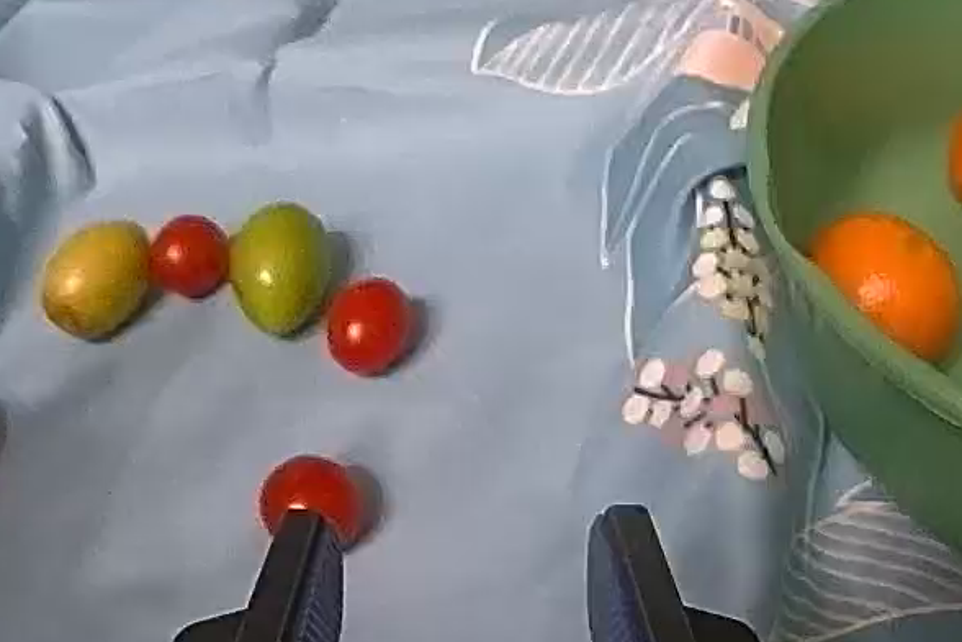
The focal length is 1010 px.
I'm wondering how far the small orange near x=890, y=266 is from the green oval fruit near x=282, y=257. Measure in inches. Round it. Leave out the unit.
7
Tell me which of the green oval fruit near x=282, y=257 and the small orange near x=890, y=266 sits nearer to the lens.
small orange
